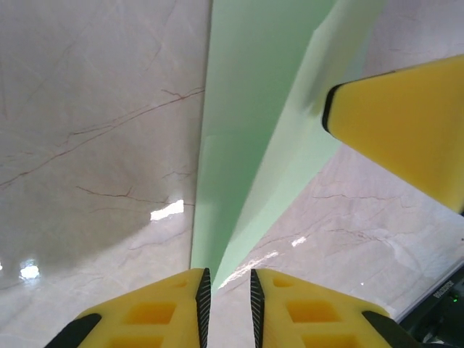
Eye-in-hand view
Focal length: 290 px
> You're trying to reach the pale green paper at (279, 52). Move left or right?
Going by the photo, right.
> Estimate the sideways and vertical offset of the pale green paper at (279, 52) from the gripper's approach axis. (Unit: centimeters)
Go 2 cm right and 7 cm up.
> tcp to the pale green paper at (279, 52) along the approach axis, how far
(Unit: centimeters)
I'd say 6 cm.
